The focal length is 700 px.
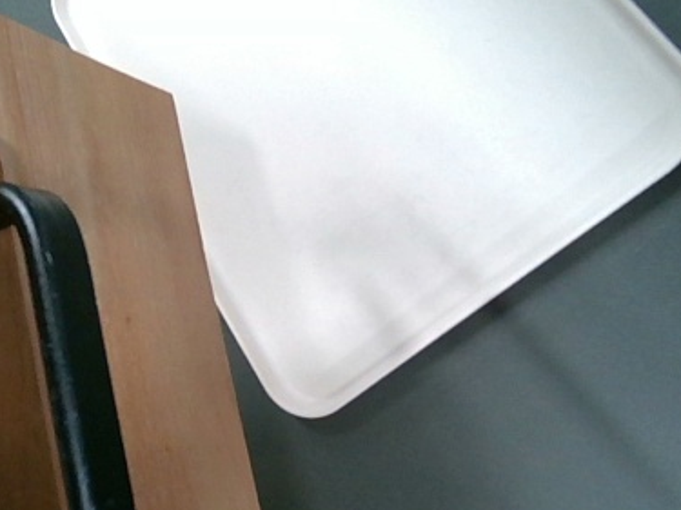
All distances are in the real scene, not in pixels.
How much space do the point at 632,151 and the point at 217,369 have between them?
224mm

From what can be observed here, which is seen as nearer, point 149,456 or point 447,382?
point 149,456

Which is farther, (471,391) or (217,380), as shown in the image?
(471,391)

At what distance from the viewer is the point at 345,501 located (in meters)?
0.391

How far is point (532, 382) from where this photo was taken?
0.352 metres

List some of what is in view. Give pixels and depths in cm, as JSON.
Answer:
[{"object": "handle", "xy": [82, 416], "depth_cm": 12.9}]

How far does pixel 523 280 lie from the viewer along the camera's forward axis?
0.357 metres

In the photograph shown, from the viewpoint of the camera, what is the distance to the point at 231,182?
43.5 centimetres

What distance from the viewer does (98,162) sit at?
20.9cm

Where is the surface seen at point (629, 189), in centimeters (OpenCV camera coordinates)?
(13.3, -3.0, 33.9)

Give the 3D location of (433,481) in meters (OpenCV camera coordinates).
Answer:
(0.049, 0.121, 0.370)

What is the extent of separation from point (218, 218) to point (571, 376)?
22.5 cm

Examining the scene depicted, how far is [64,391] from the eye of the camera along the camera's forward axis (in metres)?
0.129

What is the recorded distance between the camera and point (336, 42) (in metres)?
0.409

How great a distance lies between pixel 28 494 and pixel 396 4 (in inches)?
13.00

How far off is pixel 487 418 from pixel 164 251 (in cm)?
20.7

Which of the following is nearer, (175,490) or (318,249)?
(175,490)

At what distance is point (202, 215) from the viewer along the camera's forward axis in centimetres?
44.3
